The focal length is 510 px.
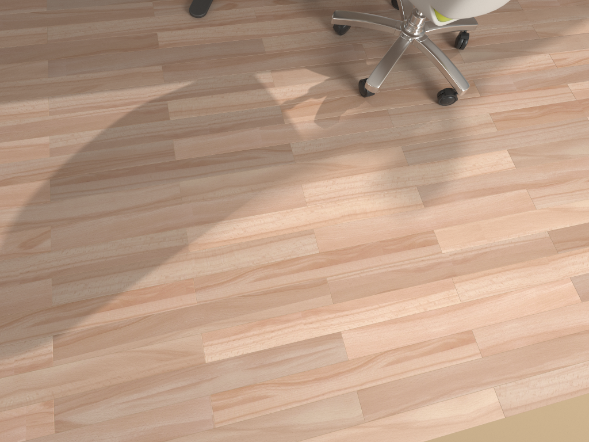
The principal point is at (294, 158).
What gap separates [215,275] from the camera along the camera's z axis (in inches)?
63.1

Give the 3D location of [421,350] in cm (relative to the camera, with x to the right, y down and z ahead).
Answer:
(39, 59, 156)

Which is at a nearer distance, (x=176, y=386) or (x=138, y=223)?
(x=176, y=386)

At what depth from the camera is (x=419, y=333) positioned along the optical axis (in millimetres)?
1587

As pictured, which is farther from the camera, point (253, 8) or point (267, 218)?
point (253, 8)

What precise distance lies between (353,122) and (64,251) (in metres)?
1.10

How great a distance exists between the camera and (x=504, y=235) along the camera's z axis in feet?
5.86

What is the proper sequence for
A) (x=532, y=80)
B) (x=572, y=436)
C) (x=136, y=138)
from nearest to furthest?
(x=572, y=436) < (x=136, y=138) < (x=532, y=80)

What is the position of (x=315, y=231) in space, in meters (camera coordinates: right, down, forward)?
(0.07, 0.25, 1.71)

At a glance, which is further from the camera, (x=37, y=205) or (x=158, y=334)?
(x=37, y=205)

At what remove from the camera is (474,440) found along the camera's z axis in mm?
1458

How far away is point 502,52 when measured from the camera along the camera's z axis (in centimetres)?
221

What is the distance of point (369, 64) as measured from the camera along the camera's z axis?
6.88 feet

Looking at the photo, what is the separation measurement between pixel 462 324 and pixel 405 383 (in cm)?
27

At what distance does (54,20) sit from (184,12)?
508 mm

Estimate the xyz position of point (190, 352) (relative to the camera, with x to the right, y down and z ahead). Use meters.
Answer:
(-0.30, 0.57, 1.48)

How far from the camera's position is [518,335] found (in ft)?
5.31

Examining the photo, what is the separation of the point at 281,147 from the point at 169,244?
526mm

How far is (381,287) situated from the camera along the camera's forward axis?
164 cm

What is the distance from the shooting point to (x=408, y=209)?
5.88 ft

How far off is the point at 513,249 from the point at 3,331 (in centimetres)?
164

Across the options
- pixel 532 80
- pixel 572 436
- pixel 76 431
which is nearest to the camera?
pixel 76 431

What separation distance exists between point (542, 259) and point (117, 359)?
4.67 ft
